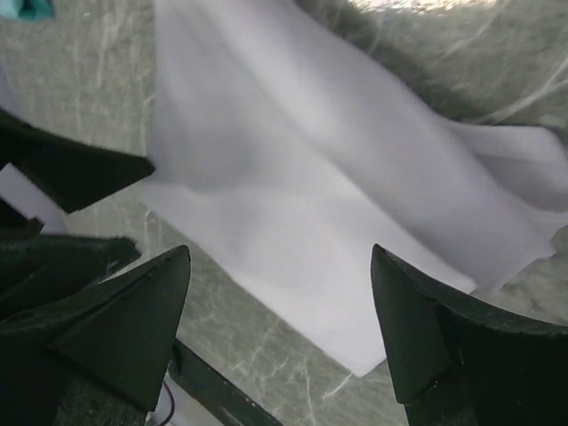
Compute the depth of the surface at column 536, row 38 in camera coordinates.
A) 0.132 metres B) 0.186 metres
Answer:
A)
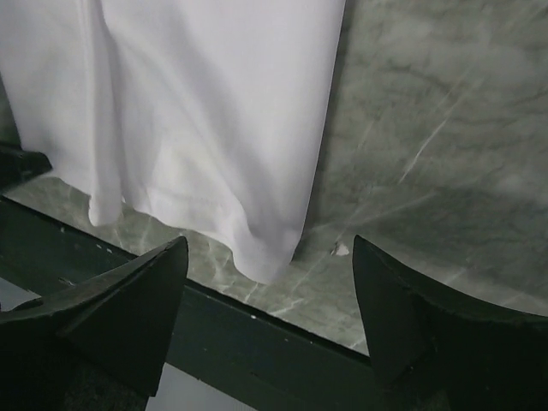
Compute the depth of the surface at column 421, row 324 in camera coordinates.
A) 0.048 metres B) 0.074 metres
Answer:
B)
